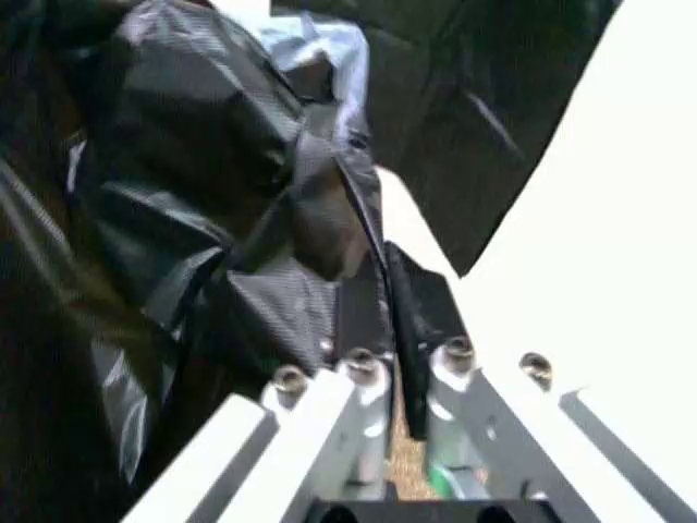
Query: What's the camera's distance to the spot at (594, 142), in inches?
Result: The spot at (594, 142) sits about 12.7 in away.
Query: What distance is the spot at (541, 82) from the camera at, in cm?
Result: Looks like 27.9 cm.
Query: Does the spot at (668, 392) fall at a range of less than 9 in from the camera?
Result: no
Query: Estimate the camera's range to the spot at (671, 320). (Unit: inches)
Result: Roughly 14.4 in.
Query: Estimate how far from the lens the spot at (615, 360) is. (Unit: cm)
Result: 40.9 cm.
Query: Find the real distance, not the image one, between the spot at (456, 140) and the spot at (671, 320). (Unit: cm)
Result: 26.6 cm or so.
